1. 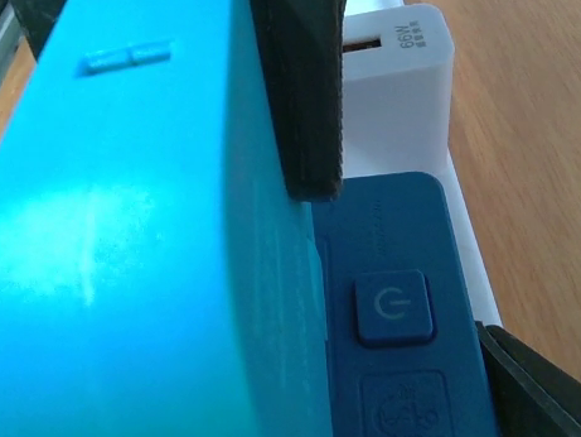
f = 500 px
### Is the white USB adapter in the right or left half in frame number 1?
right

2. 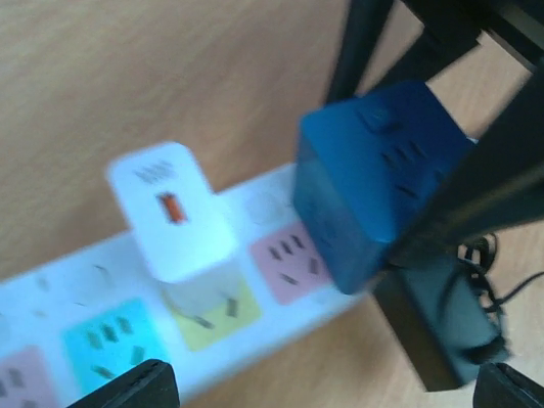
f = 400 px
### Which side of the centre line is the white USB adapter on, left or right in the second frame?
left

